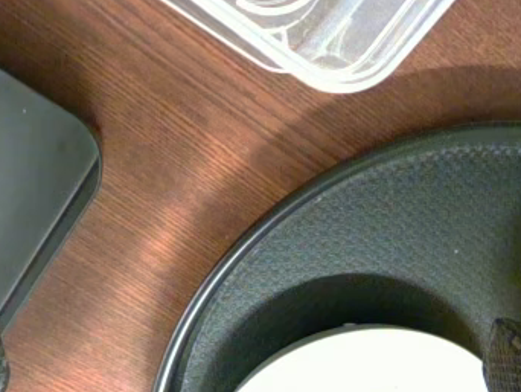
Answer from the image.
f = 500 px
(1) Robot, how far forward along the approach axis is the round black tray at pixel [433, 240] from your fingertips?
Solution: 15.8 centimetres ahead.
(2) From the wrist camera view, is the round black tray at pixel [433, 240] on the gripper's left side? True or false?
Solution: false
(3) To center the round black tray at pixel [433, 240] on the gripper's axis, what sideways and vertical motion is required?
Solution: The gripper should go 10.2 centimetres right and 8.1 centimetres down.
